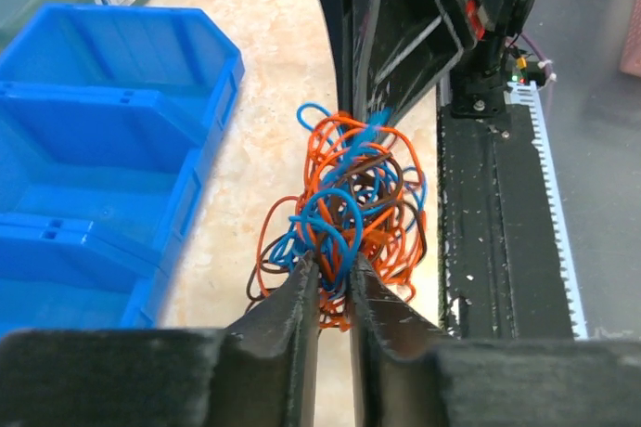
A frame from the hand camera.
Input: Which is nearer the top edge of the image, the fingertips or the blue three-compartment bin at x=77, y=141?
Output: the blue three-compartment bin at x=77, y=141
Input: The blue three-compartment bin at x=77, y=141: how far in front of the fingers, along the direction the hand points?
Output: 27.1 cm
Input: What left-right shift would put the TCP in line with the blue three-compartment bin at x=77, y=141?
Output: 29.3 cm to the left
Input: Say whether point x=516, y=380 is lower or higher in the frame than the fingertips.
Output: lower
